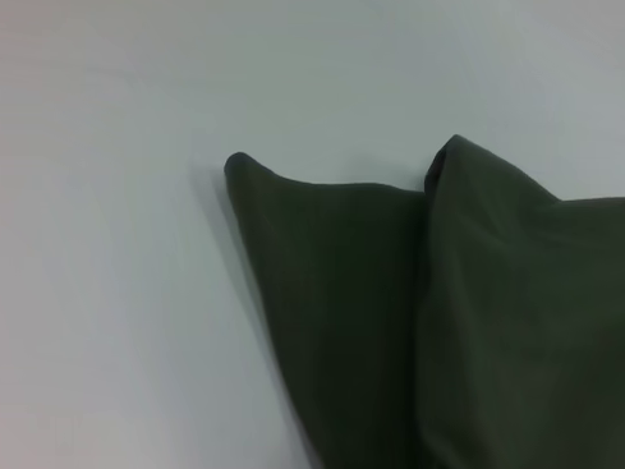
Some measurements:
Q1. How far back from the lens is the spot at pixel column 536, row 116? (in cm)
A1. 48.9

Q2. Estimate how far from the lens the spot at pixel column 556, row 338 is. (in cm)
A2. 32.1

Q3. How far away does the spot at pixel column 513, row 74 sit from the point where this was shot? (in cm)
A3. 52.4

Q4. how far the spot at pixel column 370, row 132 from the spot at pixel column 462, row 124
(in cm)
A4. 7.2

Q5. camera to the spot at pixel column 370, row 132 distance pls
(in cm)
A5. 39.6

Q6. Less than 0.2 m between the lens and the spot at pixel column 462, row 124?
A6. No

